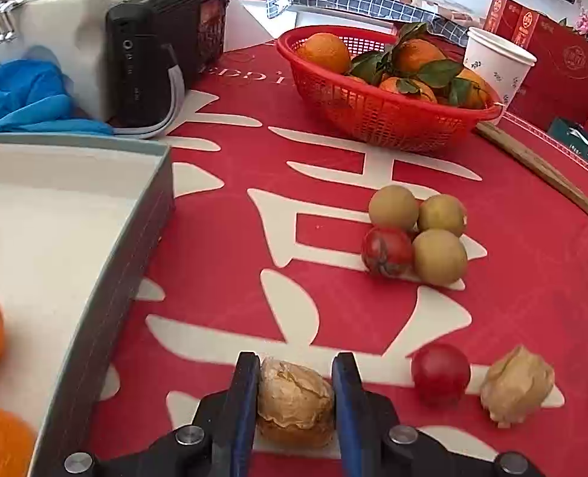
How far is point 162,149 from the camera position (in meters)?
0.15

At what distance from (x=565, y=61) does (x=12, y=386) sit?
1526mm

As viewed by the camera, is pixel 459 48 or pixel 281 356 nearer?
pixel 281 356

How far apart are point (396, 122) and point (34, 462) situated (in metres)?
0.23

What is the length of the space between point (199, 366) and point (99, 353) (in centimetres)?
3.6

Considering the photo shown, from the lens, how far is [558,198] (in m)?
0.25

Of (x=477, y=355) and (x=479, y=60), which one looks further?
(x=479, y=60)

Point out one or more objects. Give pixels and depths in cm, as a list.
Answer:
- white tray [50,247]: 14.6 cm
- husked physalis [296,411]: 9.6 cm
- worktop [546,253]: 19.6 cm

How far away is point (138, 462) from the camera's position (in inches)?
2.68

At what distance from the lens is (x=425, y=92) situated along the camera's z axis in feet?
0.67

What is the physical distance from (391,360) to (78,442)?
0.12m

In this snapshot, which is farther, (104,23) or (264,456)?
(104,23)

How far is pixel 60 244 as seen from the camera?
148 mm

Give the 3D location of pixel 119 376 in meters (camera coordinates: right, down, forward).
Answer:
(-0.063, 0.048, 0.116)

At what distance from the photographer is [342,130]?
24.0 cm

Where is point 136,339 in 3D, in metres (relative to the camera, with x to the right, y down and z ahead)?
(-0.059, 0.037, 0.127)

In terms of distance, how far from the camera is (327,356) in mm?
133

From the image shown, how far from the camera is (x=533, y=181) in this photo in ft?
0.84
